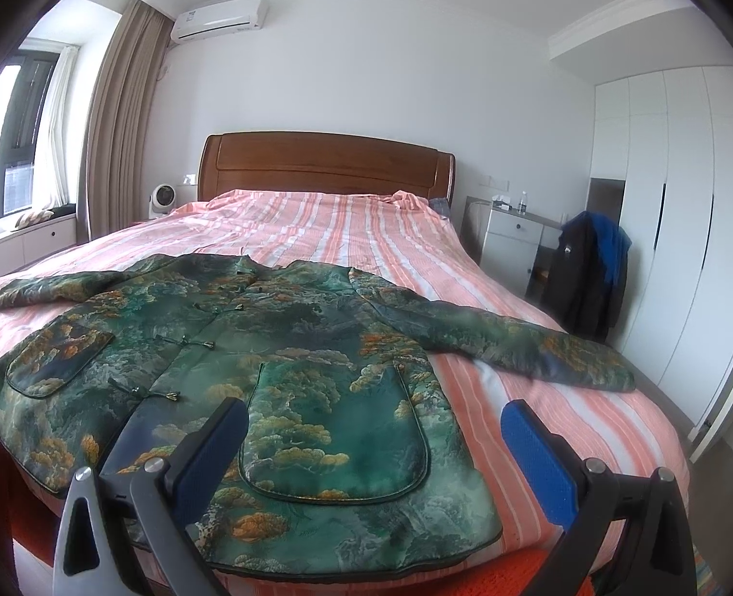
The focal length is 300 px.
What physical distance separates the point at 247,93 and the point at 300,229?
61.36 inches

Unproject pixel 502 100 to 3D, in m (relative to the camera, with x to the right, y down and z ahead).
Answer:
(1.118, -1.669, 1.884)

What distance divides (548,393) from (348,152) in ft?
6.421

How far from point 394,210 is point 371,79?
1125 mm

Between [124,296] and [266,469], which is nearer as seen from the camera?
[266,469]

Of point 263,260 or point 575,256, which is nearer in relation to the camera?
point 263,260

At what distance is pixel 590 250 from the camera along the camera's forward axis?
4.705 ft

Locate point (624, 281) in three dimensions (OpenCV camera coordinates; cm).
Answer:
(170.3, -14.0, 141.0)

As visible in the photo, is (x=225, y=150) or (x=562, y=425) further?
(x=225, y=150)

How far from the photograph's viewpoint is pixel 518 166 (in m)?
2.080

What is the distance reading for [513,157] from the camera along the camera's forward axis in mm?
2054

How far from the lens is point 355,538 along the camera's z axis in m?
0.134

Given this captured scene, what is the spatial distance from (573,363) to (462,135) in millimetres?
2171

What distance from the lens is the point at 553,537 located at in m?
0.141

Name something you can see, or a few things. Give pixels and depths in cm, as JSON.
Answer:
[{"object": "bed", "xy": [501, 392], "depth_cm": 32.1}, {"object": "jacket", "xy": [283, 348], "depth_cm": 31.1}]

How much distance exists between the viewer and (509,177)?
210.8 centimetres

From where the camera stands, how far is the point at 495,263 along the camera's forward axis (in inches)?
71.75

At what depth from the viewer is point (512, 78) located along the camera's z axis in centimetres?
180.9
